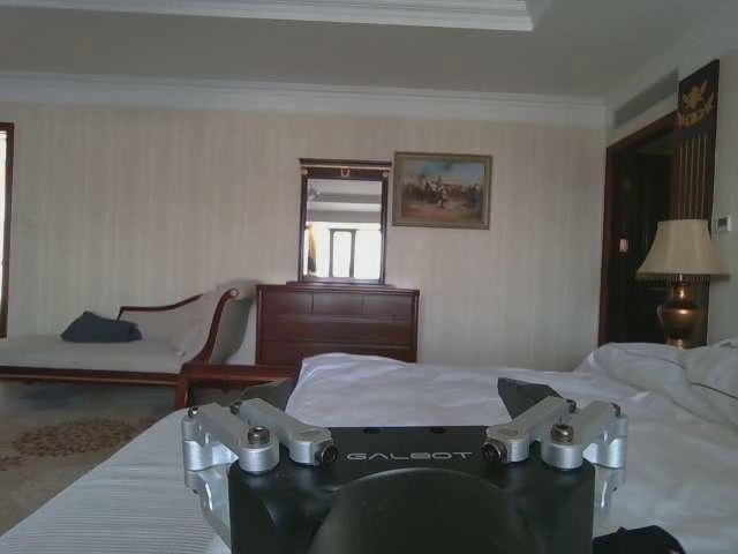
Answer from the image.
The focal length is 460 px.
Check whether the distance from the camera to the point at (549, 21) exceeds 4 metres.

nope

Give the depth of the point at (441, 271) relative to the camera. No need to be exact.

3.8 metres

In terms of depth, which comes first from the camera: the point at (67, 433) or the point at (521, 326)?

the point at (67, 433)

